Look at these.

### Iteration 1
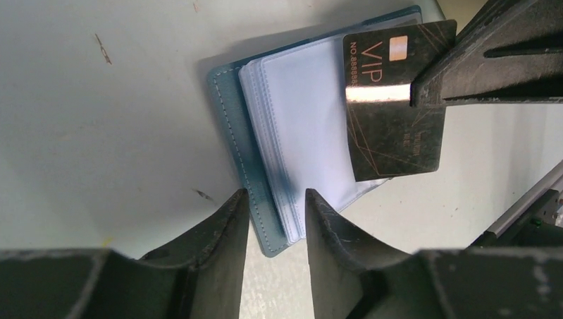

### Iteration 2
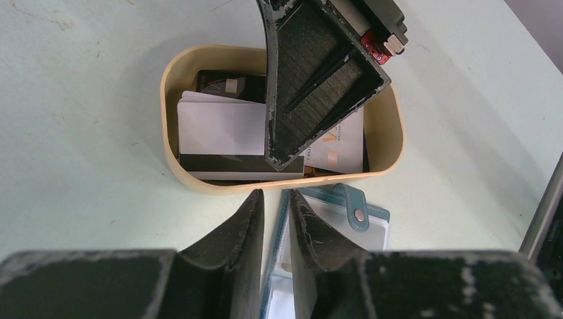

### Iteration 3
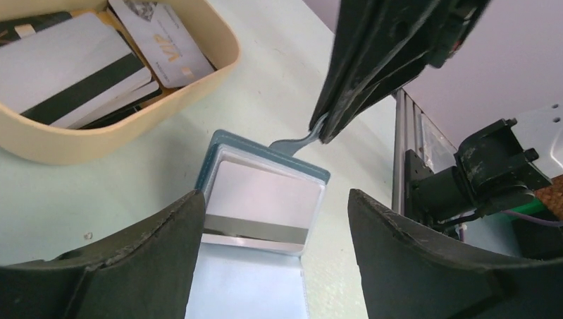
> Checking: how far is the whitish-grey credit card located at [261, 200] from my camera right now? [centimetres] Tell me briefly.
Close to 20.5 centimetres.
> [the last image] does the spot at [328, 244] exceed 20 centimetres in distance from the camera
yes
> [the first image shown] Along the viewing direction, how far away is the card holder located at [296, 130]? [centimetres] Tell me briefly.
Somewhere near 15.2 centimetres.
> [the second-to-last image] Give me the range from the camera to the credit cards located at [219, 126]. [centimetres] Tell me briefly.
Roughly 20.6 centimetres.
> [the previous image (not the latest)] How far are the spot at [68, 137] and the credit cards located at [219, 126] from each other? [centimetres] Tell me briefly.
Roughly 10.2 centimetres in a straight line.
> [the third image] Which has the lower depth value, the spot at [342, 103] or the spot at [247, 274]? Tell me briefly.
That would be the spot at [342, 103].
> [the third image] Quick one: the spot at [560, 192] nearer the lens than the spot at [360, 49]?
no
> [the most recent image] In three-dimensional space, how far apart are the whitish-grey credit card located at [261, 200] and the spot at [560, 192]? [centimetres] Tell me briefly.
Looks like 68.9 centimetres.
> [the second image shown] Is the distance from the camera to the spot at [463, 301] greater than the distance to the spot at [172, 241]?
no
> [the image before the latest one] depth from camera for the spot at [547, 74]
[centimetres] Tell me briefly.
43.4 centimetres from the camera.
